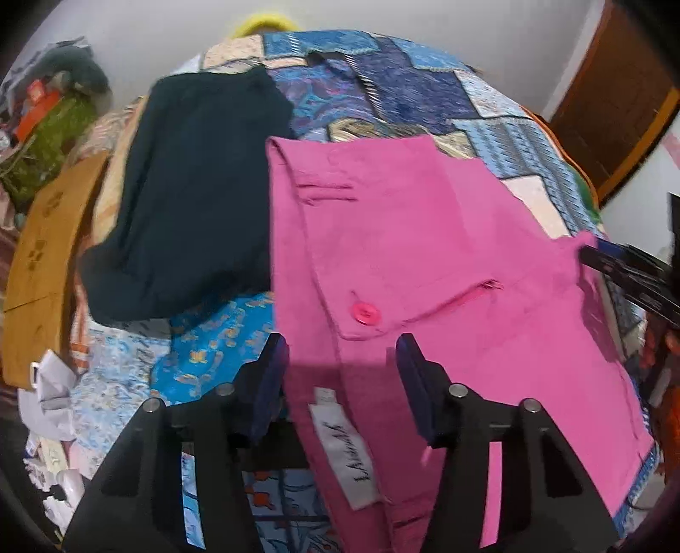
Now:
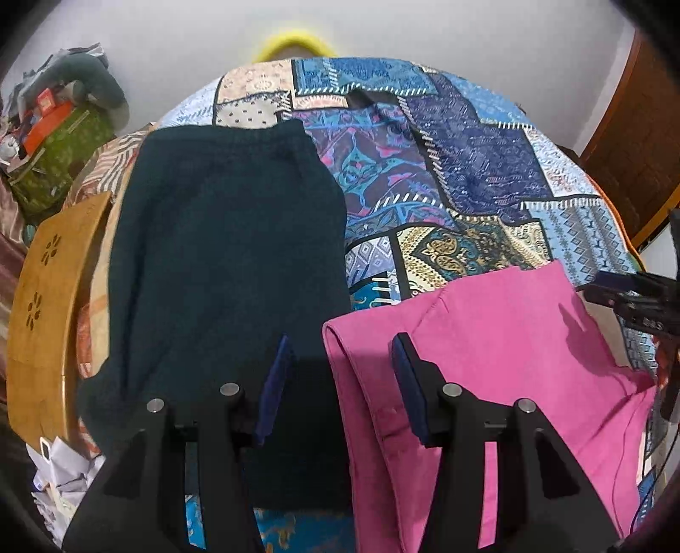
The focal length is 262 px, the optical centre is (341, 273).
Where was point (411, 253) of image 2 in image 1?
[338, 129]
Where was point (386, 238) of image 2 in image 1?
[323, 128]
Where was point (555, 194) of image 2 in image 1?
[482, 115]
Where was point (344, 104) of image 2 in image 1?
[303, 63]
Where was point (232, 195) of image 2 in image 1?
[219, 107]
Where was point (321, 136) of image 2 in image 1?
[284, 85]
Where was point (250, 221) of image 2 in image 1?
[231, 116]
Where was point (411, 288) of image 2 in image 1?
[334, 142]
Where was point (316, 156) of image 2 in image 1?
[275, 85]
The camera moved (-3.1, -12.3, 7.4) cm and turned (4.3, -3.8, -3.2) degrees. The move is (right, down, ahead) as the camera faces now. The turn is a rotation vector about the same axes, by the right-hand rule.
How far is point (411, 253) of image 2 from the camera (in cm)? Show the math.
In image 1: (338, 129)
Lens distortion: too large to triangulate
Depth ≈ 19.3 cm
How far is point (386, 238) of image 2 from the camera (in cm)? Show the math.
In image 1: (323, 128)
Lens distortion: too large to triangulate
Depth ≈ 21.4 cm
